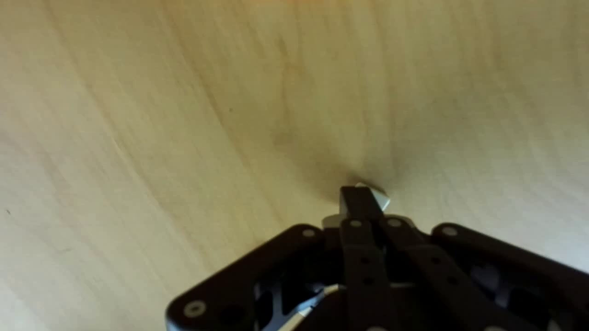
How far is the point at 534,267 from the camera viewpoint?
100 mm

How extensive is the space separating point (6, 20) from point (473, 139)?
0.217m

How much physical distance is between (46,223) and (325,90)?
0.172m

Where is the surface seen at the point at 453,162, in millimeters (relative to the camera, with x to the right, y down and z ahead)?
(77, -3, 165)

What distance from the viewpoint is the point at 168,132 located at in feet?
0.542

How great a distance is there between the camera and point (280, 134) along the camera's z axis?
0.163 meters

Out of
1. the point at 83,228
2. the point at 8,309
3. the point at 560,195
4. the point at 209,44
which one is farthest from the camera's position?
the point at 8,309

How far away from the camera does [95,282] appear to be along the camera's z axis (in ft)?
0.678

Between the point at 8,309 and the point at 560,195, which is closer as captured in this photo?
the point at 560,195

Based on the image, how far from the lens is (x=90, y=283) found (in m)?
0.207

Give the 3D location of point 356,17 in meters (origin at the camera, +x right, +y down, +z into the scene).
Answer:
(0.025, -0.063, 0.141)

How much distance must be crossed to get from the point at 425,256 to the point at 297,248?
0.130 feet

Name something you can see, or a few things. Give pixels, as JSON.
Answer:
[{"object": "small white tile", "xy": [381, 198]}]

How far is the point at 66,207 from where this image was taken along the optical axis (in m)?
0.186

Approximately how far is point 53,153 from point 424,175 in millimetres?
189

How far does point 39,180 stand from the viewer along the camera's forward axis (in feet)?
0.590

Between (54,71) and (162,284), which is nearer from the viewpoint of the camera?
(54,71)

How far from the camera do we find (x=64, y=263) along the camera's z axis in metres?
0.202
